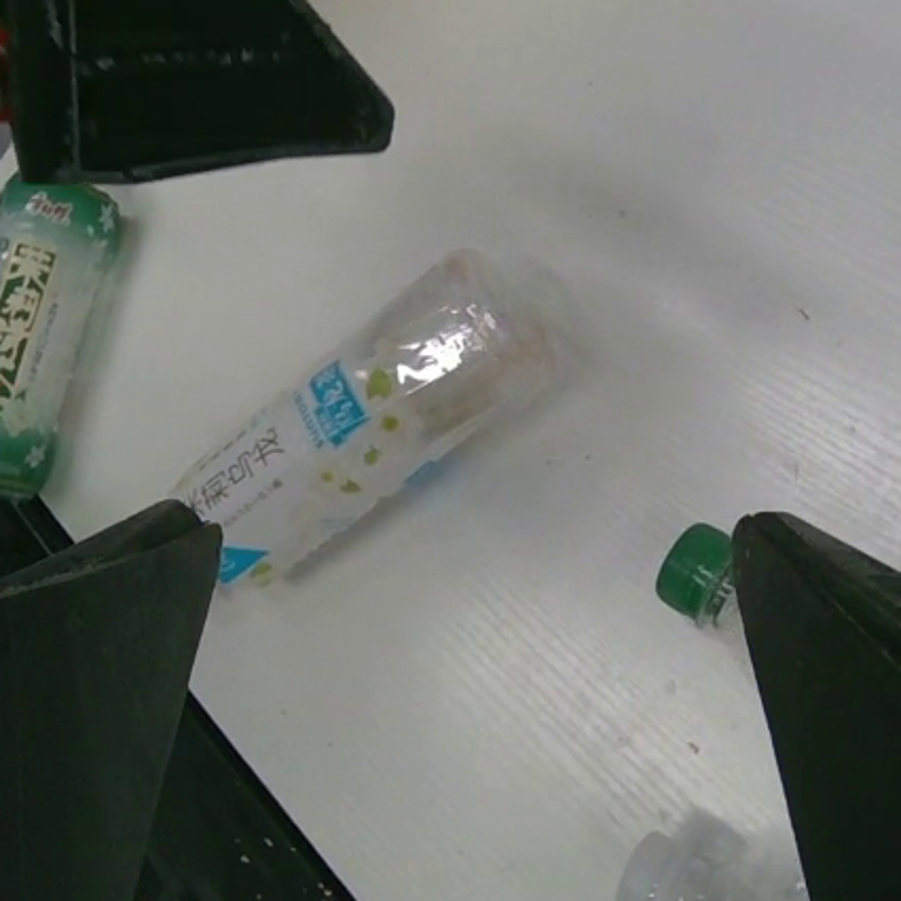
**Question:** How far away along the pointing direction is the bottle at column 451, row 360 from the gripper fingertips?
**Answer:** About 0.162 m

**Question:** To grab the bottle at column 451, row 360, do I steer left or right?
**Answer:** Left

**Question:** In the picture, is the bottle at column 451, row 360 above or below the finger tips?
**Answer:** Above

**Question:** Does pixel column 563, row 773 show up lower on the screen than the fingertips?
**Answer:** Yes

